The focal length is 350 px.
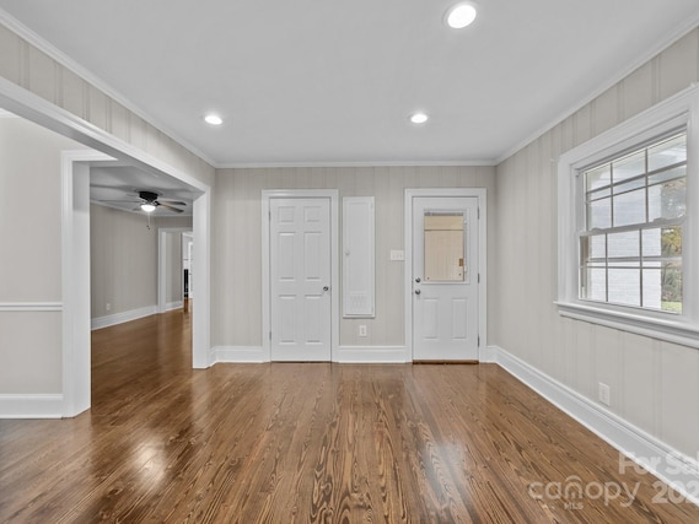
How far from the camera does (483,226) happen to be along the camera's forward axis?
4.23 meters

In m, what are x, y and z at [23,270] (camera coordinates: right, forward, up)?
(-2.61, 2.81, -0.07)

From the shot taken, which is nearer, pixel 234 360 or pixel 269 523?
pixel 269 523

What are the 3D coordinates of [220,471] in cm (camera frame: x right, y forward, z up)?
(-75, 202, -122)

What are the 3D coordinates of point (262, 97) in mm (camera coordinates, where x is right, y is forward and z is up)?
(-654, 2612, 1236)

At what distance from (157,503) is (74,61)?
102 inches

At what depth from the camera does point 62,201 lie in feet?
9.17

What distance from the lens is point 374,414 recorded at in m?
2.77

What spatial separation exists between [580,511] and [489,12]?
2.49m

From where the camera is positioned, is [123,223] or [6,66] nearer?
[6,66]

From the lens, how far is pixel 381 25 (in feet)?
5.99

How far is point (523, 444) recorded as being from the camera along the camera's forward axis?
2288 mm

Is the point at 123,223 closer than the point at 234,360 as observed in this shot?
No

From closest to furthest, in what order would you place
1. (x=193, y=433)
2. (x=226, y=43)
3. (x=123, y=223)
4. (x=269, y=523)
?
(x=269, y=523) → (x=226, y=43) → (x=193, y=433) → (x=123, y=223)

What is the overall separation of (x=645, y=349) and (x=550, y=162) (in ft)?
5.65

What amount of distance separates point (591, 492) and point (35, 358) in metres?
3.94

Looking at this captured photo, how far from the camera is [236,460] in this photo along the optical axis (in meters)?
2.14

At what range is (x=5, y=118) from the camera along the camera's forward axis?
2812 mm

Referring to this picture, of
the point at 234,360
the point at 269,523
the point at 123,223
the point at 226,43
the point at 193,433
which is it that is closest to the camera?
the point at 269,523

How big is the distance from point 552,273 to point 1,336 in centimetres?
463

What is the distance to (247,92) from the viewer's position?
2544 mm

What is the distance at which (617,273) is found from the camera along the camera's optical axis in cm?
245

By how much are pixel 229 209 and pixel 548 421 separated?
394 cm
